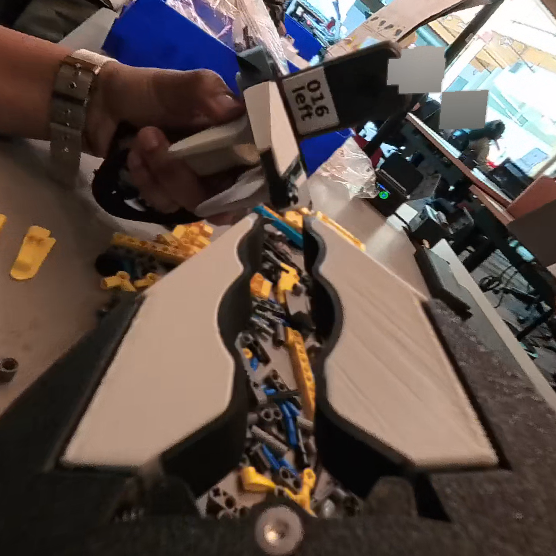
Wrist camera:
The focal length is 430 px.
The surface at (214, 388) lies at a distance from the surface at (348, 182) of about 651 millimetres.
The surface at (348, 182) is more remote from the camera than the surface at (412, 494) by 629 millimetres.
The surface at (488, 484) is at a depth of 62 millimetres.
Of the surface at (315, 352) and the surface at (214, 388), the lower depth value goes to the surface at (214, 388).
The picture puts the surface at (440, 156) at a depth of 2794 millimetres.
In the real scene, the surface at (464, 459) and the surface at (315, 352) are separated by 258 millimetres, point to point.
